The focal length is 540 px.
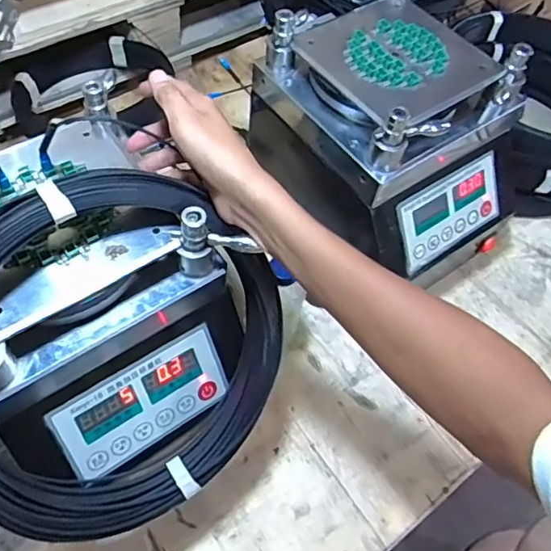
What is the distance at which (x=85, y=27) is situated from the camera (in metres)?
0.859

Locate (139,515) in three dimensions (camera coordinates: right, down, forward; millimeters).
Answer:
(-113, 194, 463)

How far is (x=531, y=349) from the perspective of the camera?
0.727m

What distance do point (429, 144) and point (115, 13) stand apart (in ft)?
2.019

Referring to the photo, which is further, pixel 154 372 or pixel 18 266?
pixel 154 372

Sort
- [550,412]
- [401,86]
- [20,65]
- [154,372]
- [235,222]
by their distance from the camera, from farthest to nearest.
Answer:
[20,65]
[401,86]
[154,372]
[235,222]
[550,412]

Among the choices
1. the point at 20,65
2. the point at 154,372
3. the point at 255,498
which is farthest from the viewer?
the point at 20,65

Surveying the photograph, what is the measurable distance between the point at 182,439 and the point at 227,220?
0.215 m

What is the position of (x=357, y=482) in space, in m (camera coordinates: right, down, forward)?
(0.087, 0.221, 0.620)

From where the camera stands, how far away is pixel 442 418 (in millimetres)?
408

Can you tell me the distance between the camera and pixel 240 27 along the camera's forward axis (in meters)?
1.048

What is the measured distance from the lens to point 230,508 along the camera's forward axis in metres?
0.598

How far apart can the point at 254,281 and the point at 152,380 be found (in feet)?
0.418

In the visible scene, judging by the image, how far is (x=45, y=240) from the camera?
41.9 cm

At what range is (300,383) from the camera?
2.185ft

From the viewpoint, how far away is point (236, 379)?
52.3 cm

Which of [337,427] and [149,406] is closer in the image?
[149,406]

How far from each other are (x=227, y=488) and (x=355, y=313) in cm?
30.5

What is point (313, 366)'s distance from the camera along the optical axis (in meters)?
0.684

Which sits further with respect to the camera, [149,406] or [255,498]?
[255,498]

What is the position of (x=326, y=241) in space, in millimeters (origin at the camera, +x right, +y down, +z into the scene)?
(36, -26, 397)

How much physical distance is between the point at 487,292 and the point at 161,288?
489 millimetres

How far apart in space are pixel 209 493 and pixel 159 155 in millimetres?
359
